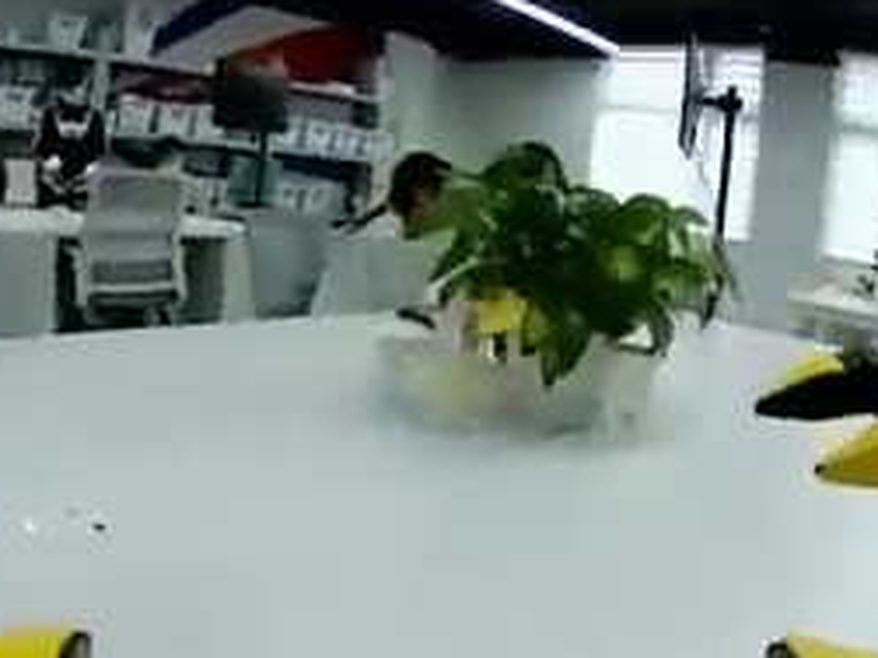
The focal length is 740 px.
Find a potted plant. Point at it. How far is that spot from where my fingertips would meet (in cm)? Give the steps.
Where the fingertips would meet: pixel (426, 590), depth ≈ 12.4 cm
Potted plant: pixel (571, 281), depth ≈ 82.5 cm
Ahead = object depth - fingertip depth = 82.5 - 12.4 = 70.1 cm
Right of the fingertips ≈ 15.0 cm
Down from the fingertips ≈ -7.7 cm
Distance = sqrt(ahead^2 + right^2 + down^2) = sqrt(70.1^2 + 15.0^2 + (-7.7)^2) = 72.1 cm
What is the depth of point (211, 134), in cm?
551.0
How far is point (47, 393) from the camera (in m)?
0.775
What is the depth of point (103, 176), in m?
2.675
